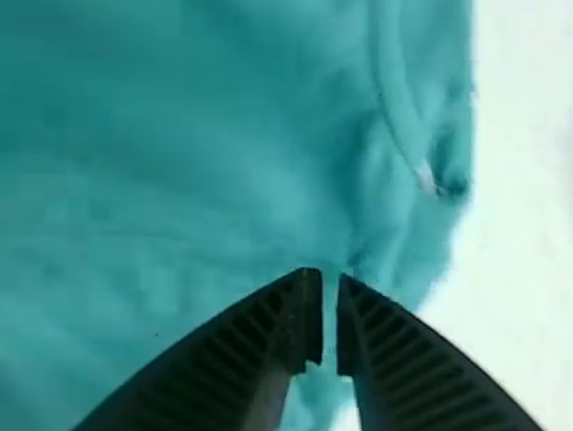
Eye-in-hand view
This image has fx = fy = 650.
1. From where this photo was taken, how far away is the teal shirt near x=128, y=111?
18.9 cm
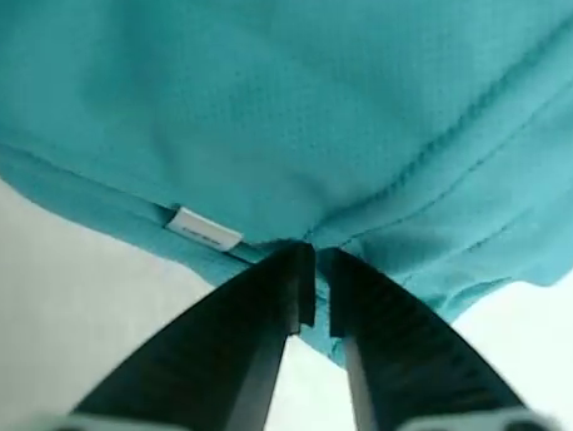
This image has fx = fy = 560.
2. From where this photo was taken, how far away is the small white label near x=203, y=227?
13.4 cm
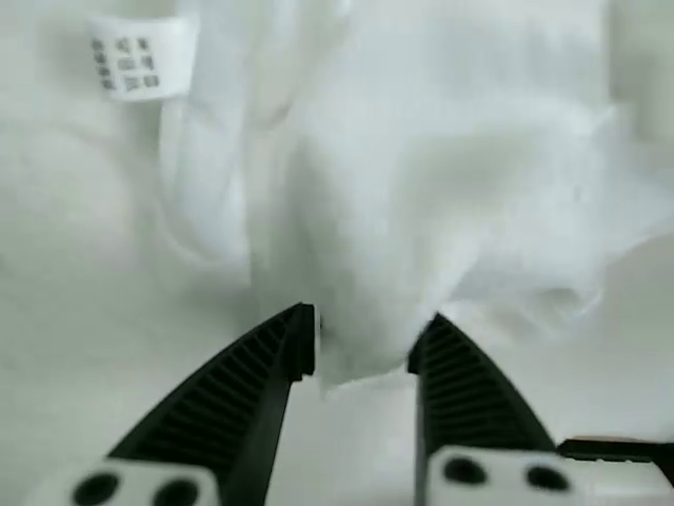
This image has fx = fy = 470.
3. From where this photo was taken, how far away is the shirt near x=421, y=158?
13.0 cm
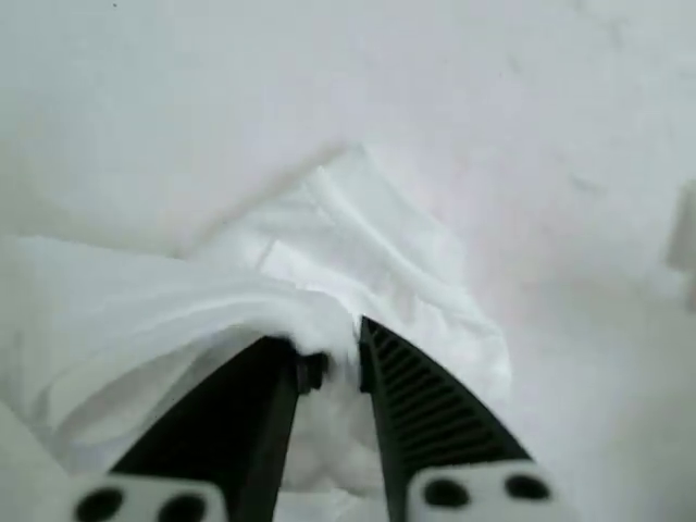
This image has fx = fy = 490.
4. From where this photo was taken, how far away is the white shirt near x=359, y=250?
18.8 cm
